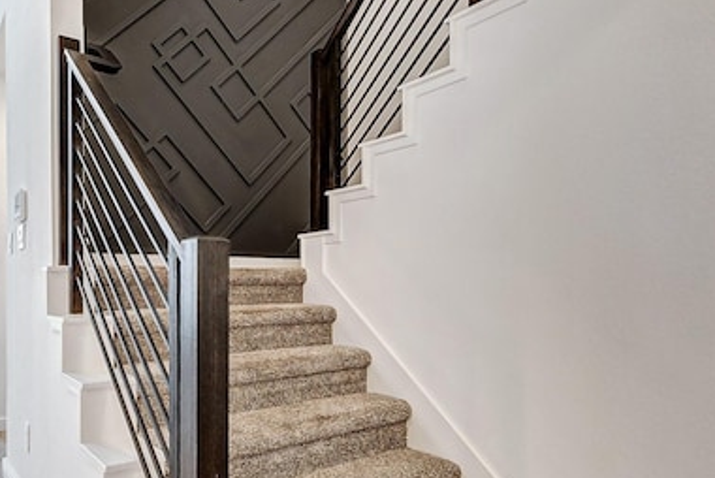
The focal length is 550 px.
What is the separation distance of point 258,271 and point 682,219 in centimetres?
167

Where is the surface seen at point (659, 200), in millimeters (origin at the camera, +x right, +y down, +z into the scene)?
(803, -95, 1576)

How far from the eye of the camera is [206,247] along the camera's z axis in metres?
1.12

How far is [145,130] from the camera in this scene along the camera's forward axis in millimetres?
3168

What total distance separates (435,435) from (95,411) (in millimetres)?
1227

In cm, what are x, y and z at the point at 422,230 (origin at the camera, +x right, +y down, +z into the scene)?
(25, -3, 220)

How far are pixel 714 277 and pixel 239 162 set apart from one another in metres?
2.74

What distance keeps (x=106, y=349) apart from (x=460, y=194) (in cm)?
135

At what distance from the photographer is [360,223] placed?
248 cm

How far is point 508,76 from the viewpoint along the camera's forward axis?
1.97 meters

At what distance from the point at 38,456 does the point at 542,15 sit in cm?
255

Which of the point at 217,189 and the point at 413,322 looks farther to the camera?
the point at 217,189

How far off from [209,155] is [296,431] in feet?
7.04

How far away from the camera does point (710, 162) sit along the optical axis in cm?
150

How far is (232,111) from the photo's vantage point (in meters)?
3.55

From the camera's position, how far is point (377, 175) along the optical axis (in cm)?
243

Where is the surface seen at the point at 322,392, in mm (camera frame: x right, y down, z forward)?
(-146, 626, 2164)

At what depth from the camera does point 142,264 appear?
7.65 ft

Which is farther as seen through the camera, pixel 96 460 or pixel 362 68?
pixel 362 68

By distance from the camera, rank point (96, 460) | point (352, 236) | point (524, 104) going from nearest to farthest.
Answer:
1. point (96, 460)
2. point (524, 104)
3. point (352, 236)

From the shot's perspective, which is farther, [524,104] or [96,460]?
[524,104]

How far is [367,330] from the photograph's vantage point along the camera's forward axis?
2366 millimetres

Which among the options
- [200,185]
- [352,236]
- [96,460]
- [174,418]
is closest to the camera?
[174,418]
